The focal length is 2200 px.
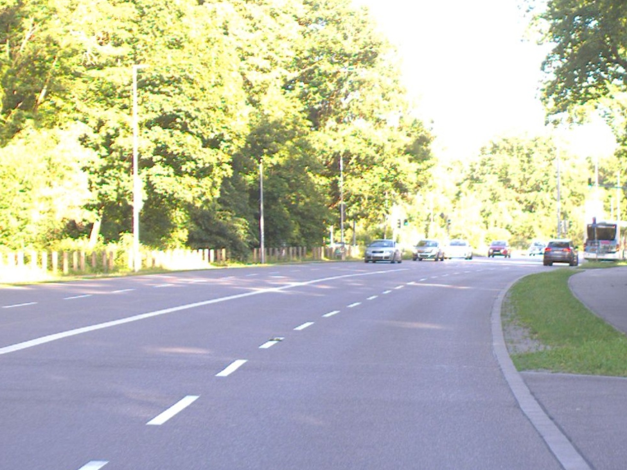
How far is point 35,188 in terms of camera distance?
78243 millimetres

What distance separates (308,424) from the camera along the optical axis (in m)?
17.6

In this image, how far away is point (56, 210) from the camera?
3073 inches

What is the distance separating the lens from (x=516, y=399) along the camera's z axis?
20.4 m

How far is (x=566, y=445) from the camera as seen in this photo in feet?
53.1

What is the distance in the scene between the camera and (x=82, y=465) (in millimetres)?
14212

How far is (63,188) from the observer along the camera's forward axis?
78.5 m
